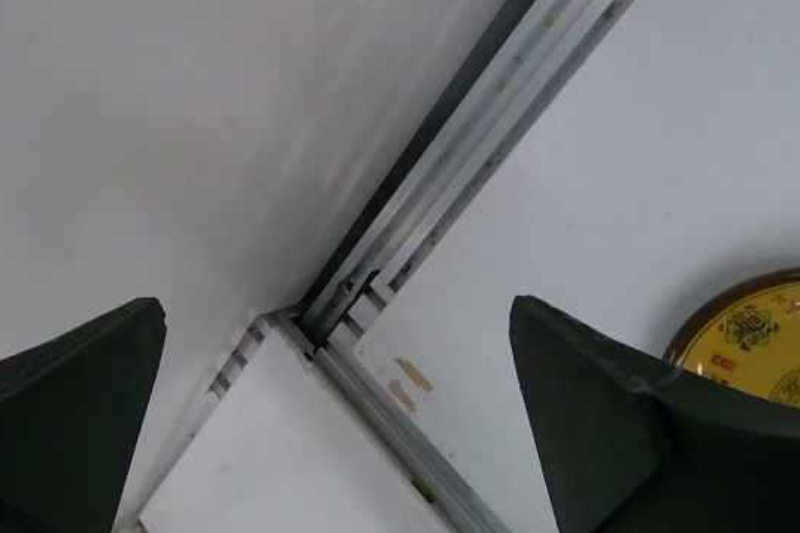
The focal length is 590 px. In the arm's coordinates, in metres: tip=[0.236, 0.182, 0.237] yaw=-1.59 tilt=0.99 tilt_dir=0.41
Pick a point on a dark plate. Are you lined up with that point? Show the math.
Dark plate: at (769, 333)
Spot straight below the gripper: (552, 262)
Gap right in the picture ≈ 0.104 m
Gap up in the picture ≈ -0.031 m
Picture right, in the arm's axes = (cos(yaw), sin(yaw)) = (cos(-1.59), sin(-1.59)) = (-0.019, -1.000)
Picture up, in the arm's axes = (-sin(yaw), cos(yaw)) = (1.000, -0.019)
Move = gap right × picture right + gap up × picture up = 0.104 × (-0.019, -1.000) + (-0.031) × (1.000, -0.019) = (-0.033, -0.103) m
Target = tip + move = (0.236, 0.182) + (-0.033, -0.103) = (0.203, 0.079) m
Length of the move = √((-0.033)² + (-0.103)²) = 0.108 m
Lined up (within 0.02 m)? 0.108 ≥ 0.02, so no
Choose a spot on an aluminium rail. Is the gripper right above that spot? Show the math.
Aluminium rail: at (500, 102)
Spot straight below the gripper: (552, 262)
Gap right in the picture ≈ -0.036 m
Gap up in the picture ≈ 0.100 m
Picture right, in the arm's axes = (cos(yaw), sin(yaw)) = (cos(-1.59), sin(-1.59)) = (-0.019, -1.000)
Picture up, in the arm's axes = (-sin(yaw), cos(yaw)) = (1.000, -0.019)
Move = gap right × picture right + gap up × picture up = -0.036 × (-0.019, -1.000) + 0.100 × (1.000, -0.019) = (0.101, 0.034) m
Target = tip + move = (0.236, 0.182) + (0.101, 0.034) = (0.337, 0.216) m
Length of the move = √(0.101² + 0.034²) = 0.107 m
Lined up (within 0.02 m)? 0.107 ≥ 0.02, so no
